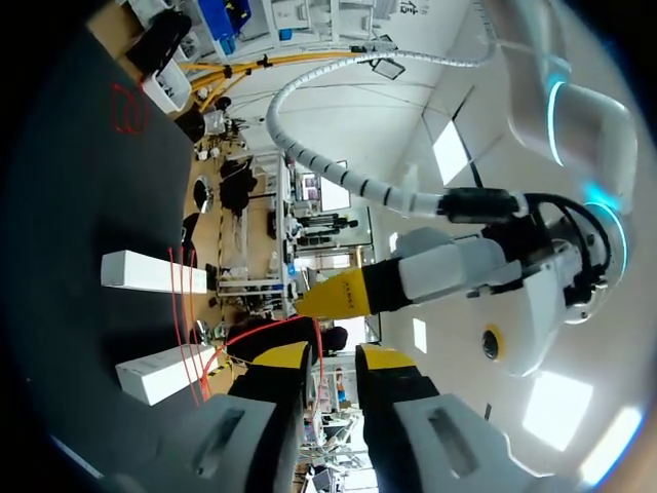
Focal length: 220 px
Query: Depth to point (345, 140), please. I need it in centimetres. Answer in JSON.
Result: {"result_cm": 314.7}
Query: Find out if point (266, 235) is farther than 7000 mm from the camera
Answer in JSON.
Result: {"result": false}
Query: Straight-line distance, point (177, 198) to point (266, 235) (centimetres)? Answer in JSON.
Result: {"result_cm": 346.8}
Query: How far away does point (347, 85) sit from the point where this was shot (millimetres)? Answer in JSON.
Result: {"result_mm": 1975}
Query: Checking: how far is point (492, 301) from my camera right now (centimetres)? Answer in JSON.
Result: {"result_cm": 159.0}
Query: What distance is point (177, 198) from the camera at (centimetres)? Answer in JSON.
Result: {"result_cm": 51.5}
